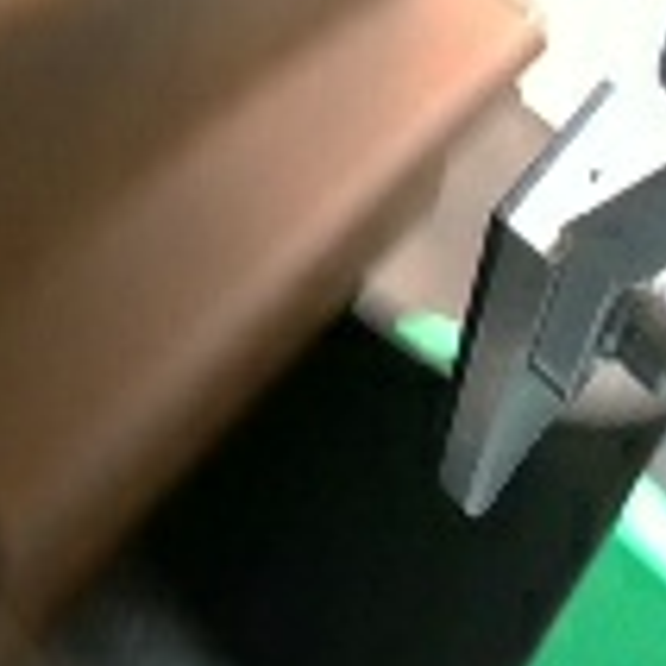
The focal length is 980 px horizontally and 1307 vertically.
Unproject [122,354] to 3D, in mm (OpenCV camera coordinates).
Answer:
(-23, 2, 104)

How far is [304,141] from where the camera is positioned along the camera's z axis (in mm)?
127

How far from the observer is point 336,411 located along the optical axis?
15.5cm

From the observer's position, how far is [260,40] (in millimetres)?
126

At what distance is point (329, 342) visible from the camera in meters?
0.156

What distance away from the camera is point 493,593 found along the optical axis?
14.6cm

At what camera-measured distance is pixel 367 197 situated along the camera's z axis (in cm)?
12.8

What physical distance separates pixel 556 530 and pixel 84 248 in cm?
7.5

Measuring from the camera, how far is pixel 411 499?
5.92 inches

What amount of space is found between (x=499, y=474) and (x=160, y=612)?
5.6 cm

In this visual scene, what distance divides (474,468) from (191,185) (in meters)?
0.052

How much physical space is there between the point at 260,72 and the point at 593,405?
0.193 ft

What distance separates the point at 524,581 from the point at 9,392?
0.262ft

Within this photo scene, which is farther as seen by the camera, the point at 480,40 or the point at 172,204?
the point at 480,40

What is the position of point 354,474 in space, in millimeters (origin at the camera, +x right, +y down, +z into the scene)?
(3, 17, 153)

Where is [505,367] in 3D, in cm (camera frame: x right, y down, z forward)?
(2.2, 0.4, 13.2)

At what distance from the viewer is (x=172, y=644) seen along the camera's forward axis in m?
0.153

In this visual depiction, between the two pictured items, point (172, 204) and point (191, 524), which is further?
point (191, 524)

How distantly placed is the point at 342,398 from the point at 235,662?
1.45 inches

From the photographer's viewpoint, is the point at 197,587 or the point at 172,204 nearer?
the point at 172,204

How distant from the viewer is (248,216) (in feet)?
0.390
